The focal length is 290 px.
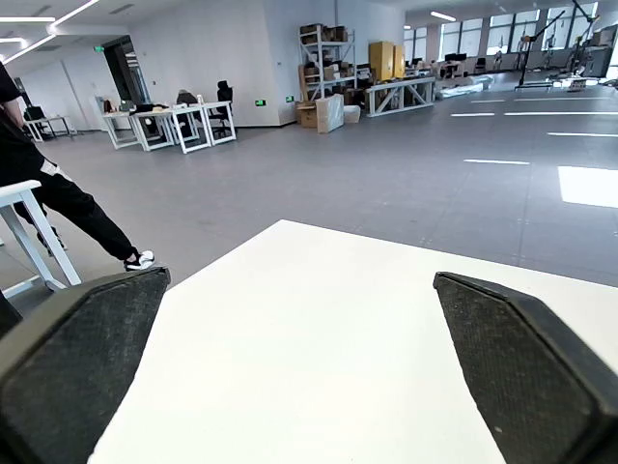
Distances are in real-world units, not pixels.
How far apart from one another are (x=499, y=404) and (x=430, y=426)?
21.9 centimetres

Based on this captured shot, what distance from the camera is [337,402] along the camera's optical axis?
0.273m

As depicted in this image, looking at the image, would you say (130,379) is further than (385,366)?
No

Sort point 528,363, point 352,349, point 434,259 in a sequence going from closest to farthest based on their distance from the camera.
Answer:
point 528,363 → point 352,349 → point 434,259

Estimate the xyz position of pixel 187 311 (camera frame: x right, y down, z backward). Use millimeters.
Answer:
(-166, 80, -402)

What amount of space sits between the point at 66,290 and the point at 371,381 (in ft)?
0.901

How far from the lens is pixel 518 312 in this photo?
0.064 m

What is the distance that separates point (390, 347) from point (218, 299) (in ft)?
0.797

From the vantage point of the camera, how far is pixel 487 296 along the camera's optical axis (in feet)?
0.238

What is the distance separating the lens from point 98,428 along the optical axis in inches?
2.59

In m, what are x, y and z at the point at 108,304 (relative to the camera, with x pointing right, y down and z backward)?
(-0.048, 0.012, -0.071)

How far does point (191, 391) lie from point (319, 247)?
0.293 meters

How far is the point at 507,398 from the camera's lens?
65 millimetres

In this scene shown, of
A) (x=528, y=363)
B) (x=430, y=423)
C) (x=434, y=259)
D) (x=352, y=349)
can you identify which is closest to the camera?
(x=528, y=363)

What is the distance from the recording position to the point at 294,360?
0.318 meters

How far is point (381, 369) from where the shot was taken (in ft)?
0.973

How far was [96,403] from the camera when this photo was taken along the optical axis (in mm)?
65

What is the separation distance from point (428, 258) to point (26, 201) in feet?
4.173

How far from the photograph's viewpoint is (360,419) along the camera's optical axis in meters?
0.257

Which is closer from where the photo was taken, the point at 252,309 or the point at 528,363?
the point at 528,363

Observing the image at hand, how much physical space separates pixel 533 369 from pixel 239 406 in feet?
0.897

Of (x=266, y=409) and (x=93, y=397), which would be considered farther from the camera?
(x=266, y=409)

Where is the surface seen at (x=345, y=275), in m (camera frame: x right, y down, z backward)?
(0.054, 0.033, -0.437)
